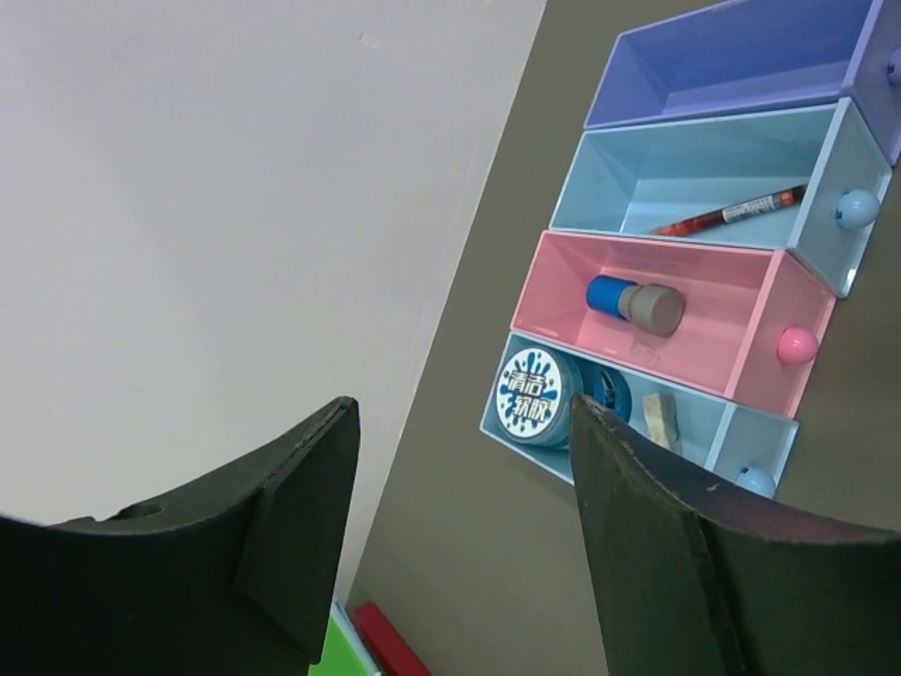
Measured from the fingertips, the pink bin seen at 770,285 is 18.5 centimeters away.
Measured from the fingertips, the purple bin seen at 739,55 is 34.4 centimeters away.
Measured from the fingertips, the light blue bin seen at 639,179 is 33.8 centimeters away.
